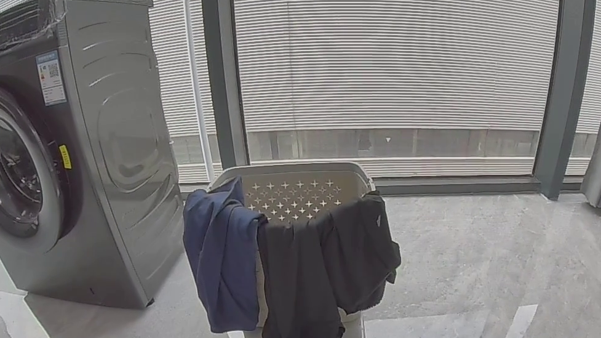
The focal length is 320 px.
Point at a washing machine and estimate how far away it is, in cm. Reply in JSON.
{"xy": [53, 218], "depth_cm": 59.2}
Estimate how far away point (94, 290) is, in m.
0.76
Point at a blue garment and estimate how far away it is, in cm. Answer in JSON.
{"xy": [217, 222], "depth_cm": 57.9}
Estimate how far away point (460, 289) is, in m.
0.90
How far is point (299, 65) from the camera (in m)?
1.27
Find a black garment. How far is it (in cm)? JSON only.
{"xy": [328, 265], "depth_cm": 63.8}
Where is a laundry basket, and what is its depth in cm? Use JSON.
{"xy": [291, 193], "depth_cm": 86.6}
